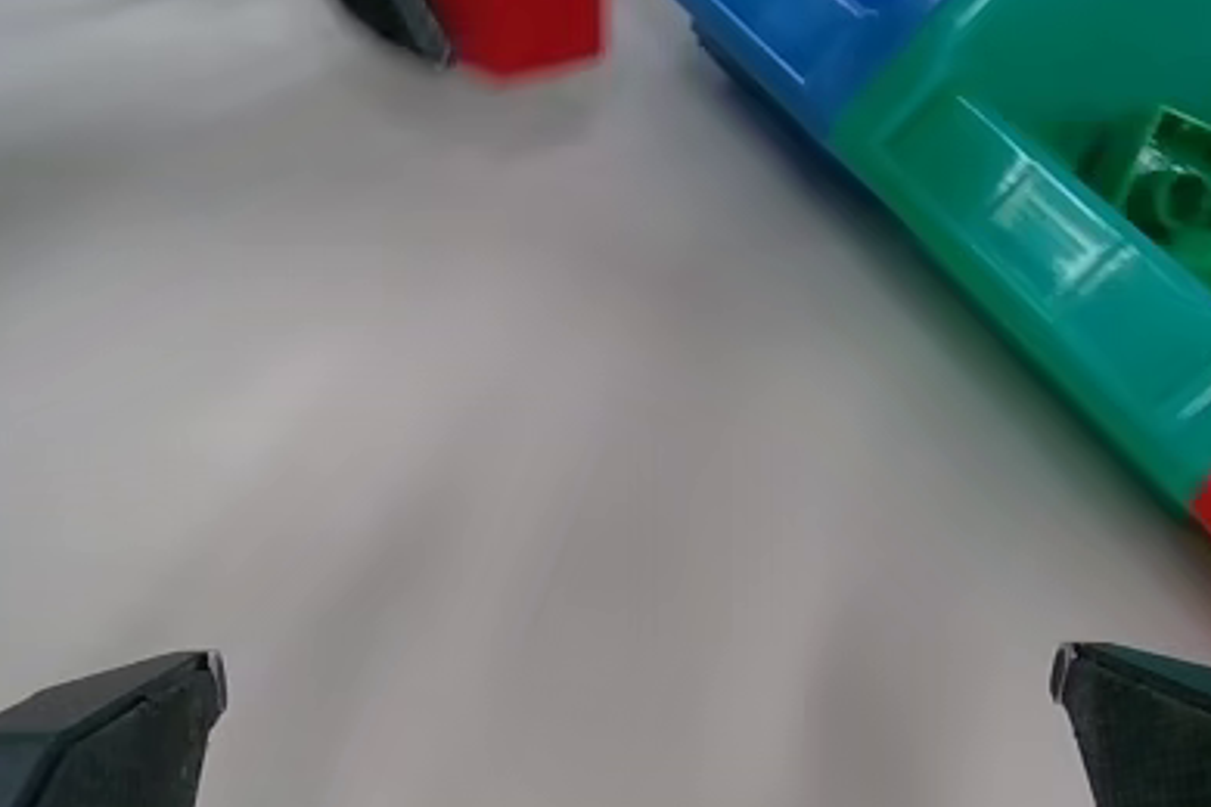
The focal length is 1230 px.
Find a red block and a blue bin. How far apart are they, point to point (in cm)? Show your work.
Red block: pixel (520, 4), depth: about 30.4 cm
Blue bin: pixel (802, 17), depth: about 28.0 cm
Offset in the image plane: about 6.8 cm
Depth offset = 30.4 - 28.0 = 2.4 cm
Total distance = sqrt(offset in the image plane^2 + depth offset^2) = sqrt(6.8^2 + 2.4^2) = 7.2 cm
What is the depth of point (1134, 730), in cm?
9.0
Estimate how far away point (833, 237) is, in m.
0.294
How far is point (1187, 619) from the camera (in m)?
0.218
